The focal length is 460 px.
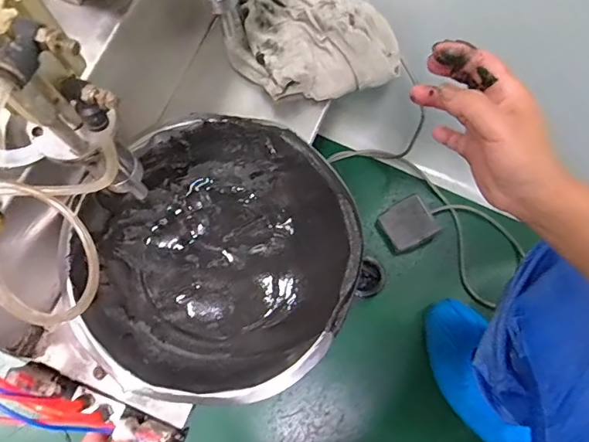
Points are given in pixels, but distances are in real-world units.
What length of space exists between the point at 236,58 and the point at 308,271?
256 millimetres

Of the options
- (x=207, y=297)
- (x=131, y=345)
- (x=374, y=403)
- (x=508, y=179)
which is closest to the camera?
(x=508, y=179)

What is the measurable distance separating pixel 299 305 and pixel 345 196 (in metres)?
0.111

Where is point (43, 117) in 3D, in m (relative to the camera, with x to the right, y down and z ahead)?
(-0.114, -0.047, 0.206)

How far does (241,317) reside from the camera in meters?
0.440

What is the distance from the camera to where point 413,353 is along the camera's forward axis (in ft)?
2.542

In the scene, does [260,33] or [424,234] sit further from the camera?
[424,234]

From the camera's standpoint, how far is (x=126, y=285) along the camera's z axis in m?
0.437

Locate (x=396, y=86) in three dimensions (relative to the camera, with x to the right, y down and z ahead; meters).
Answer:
(0.162, -0.214, 0.721)

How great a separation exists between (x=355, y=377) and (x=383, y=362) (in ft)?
0.180

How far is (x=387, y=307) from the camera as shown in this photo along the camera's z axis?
0.784 meters

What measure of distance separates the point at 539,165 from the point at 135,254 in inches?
14.14

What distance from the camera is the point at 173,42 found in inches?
20.85

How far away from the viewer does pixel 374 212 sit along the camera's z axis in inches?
32.77

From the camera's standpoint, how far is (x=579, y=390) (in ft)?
1.343

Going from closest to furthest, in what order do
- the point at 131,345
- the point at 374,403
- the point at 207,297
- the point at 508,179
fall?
the point at 508,179, the point at 131,345, the point at 207,297, the point at 374,403

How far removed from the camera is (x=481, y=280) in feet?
2.508

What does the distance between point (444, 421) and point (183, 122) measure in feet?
2.037

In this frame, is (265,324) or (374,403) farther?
(374,403)

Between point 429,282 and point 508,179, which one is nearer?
point 508,179

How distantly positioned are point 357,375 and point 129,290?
1.487 ft

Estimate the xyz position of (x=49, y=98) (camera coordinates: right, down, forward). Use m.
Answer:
(-0.111, -0.056, 0.206)

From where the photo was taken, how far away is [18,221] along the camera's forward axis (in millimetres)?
386
